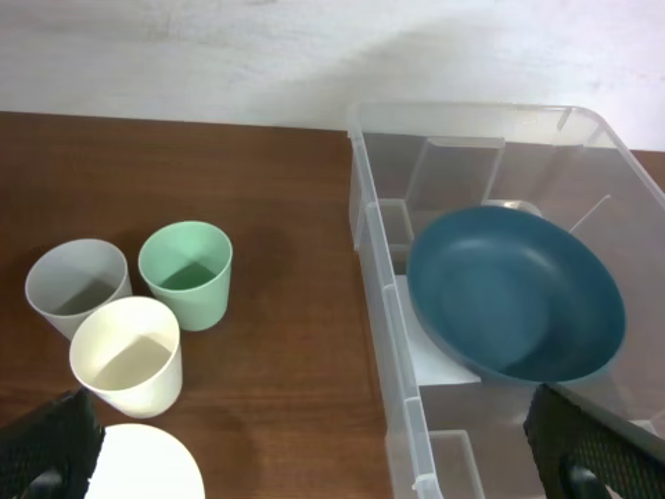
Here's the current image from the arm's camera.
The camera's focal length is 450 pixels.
Depth estimate for pixel (507, 307), please. Report lengths in cm. Tell me briefly.
Pixel (507, 307) is at a depth of 47.0 centimetres.

does the camera sit more than 90 centimetres from pixel (506, 427)
no

I'd like the distance from the camera to pixel (445, 361). Report lengths in cm. Tell me briefly.
The distance between the lens and pixel (445, 361) is 42.8 centimetres.

Less than 22 centimetres between the lens and pixel (11, 397)?
no

What's the distance from my viewpoint to pixel (477, 404)? Report lengths in cm. Tell me briefly.
The depth at pixel (477, 404) is 40.6 centimetres.

Pixel (280, 302) is less than 70 centimetres from camera, true?
yes

